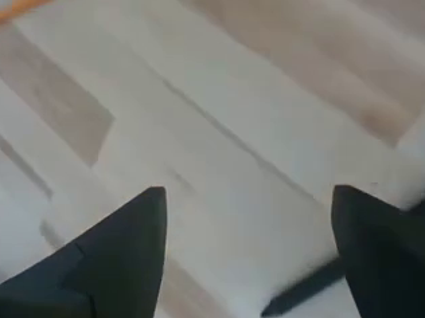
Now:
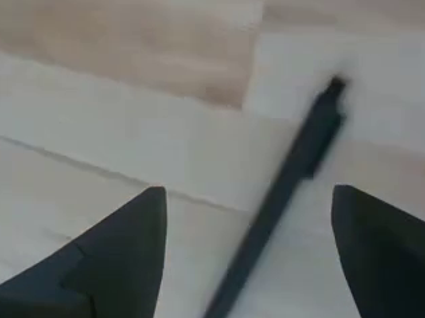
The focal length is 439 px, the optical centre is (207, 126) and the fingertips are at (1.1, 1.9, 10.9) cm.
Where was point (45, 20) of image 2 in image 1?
out of view
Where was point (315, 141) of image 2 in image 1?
out of view
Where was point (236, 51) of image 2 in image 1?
[412, 94]
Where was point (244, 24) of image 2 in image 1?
out of view
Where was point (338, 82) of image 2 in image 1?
out of view
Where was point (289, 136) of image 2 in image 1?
out of view
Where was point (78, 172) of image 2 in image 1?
[219, 136]
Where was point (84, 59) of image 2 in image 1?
[261, 42]
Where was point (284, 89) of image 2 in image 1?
out of view
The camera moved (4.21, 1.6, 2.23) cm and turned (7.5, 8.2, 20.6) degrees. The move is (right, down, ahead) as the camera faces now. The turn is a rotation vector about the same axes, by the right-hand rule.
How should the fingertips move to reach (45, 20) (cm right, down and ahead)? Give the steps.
In image 1: out of view, so can't triangulate
Depth ≈ 20.5 cm
Right of the camera = (x − centre x) × depth / focal length = (45 − 207) × 20.5 / 439 = -7.6 cm
Down from the camera = (y − centre y) × depth / focal length = (20 − 126) × 20.5 / 439 = -4.9 cm
Offset = (right, down, depth) − fingertips = (-7.6, -4.9, 20.5) − (1.1, 1.9, 10.9) = (-8.7, -6.8, 9.6) cm
Would closing now pinch that exact spot? no
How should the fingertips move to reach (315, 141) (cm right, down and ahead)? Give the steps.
In image 1: out of view, so can't triangulate
Depth ≈ 16.4 cm
Right of the camera = (x − centre x) × depth / focal length = (315 − 207) × 16.4 / 439 = 4.0 cm
Down from the camera = (y − centre y) × depth / focal length = (141 − 126) × 16.4 / 439 = 0.6 cm
Offset = (right, down, depth) − fingertips = (4.0, 0.6, 16.4) − (1.1, 1.9, 10.9) = (2.9, -1.3, 5.5) cm
Would closing now pinch that exact spot? no
